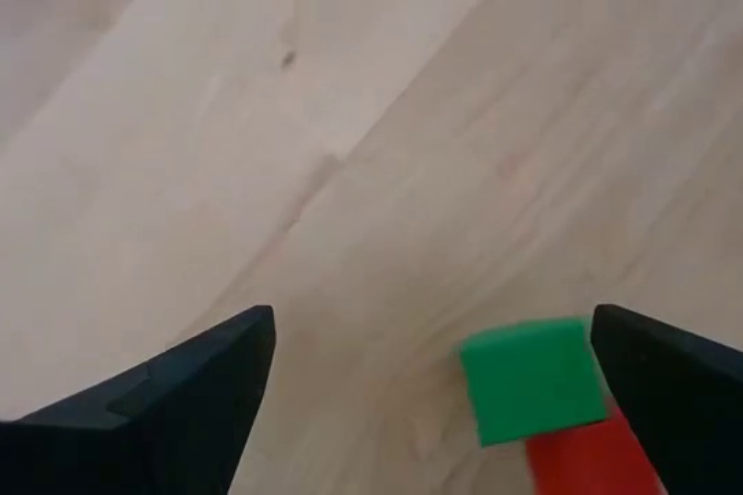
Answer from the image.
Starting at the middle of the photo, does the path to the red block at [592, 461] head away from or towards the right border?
Towards
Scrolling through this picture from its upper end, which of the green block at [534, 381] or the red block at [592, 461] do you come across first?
The green block
